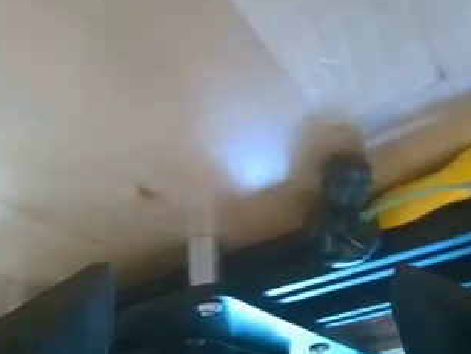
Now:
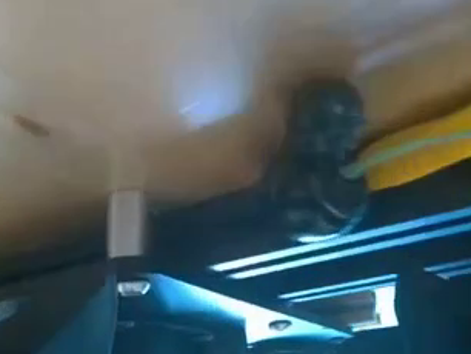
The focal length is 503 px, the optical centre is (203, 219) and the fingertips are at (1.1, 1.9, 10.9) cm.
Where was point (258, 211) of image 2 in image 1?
[301, 246]
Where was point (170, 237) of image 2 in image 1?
[236, 270]
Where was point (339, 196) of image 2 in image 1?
[359, 233]
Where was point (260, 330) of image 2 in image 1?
[303, 353]
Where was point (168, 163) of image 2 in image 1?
[237, 216]
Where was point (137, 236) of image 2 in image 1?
[212, 269]
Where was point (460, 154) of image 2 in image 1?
[442, 201]
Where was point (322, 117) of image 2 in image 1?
[343, 179]
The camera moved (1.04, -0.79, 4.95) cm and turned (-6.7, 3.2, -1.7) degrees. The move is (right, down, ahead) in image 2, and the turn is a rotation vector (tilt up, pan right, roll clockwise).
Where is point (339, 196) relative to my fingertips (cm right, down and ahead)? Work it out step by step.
In image 1: (359, 233)
Lens distortion: small
Without the rotation = (359, 233) rotated by (6.7, -3.2, 1.7) degrees = (329, 178)
Parallax in y = 178 - 196 = -18 px
Pixels from centre = 178 - 219 = -41 px
Depth = (focal length × move down - pixels from centre × move ahead) / parallax = (503 × (-0.79) - (-41) × 4.95) / (-18) = (-397.37 - (-202.95)) / (-18) = -194.42 / (-18) = 10.8 cm
Right of the camera = (x - centre x) × depth / focal length = (339 - 203) × 10.8 / 503 = 2.9 cm
Down from the camera = (y - centre y) × depth / focal length = (196 - 219) × 10.8 / 503 = -0.5 cm
Offset = (right, down, depth) - fingertips = (2.9, -0.5, 10.8) - (1.1, 1.9, 10.9) = (1.8, -2.4, -0.1) cm
If I closed now, would that point be between the fingertips? no
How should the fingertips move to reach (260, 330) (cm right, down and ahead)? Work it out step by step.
In image 1: (303, 353)
Lens distortion: small
Without the rotation = (303, 353) rotated by (6.7, -3.2, 1.7) degrees = (269, 293)
Parallax in y = 293 - 330 = -37 px
Pixels from centre = 293 - 219 = 74 px
Depth = (focal length × move down - pixels from centre × move ahead) / parallax = (503 × (-0.79) - 74 × 4.95) / (-37) = (-397.37 - 366.3) / (-37) = -763.67 / (-37) = 20.6 cm
Right of the camera = (x - centre x) × depth / focal length = (260 - 203) × 20.6 / 503 = 2.3 cm
Down from the camera = (y - centre y) × depth / focal length = (330 - 219) × 20.6 / 503 = 4.5 cm
Offset = (right, down, depth) - fingertips = (2.3, 4.5, 20.6) - (1.1, 1.9, 10.9) = (1.2, 2.6, 9.7) cm
If I closed now, would that point be between the fingertips? no
